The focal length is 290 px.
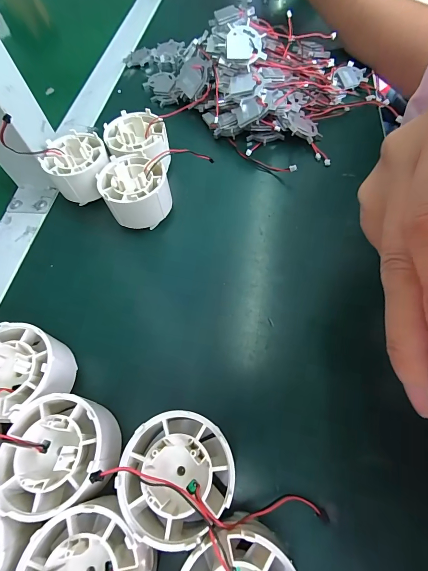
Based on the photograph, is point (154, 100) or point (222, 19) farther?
point (154, 100)

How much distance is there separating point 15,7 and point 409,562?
2.13 meters

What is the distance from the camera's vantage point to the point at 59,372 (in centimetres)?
16.6

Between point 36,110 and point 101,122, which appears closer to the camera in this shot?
point 36,110

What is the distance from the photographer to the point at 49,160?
0.24m

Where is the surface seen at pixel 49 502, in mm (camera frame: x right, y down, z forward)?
(-75, 98, 134)

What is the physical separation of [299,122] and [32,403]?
0.988 ft

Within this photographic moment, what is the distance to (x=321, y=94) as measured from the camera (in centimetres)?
29.1

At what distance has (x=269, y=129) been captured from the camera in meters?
0.28

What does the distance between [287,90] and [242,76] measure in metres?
0.04

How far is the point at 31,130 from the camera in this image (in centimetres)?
24.1

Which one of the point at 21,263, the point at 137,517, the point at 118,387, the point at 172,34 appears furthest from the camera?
the point at 172,34

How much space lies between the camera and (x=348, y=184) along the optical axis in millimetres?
254

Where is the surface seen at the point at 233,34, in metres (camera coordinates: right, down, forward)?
(0.018, -0.222, 0.261)

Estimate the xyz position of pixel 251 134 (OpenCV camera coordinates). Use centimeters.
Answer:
(3.6, -14.5, 28.3)

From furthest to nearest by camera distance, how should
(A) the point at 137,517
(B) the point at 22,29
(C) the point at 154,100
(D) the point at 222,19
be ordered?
(B) the point at 22,29 > (C) the point at 154,100 > (D) the point at 222,19 > (A) the point at 137,517

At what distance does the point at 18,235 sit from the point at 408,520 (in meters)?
0.33

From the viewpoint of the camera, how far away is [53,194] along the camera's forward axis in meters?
0.27

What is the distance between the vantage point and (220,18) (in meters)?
0.28

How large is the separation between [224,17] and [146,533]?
387mm

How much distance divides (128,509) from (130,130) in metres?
0.27

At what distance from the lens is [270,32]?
11.84 inches
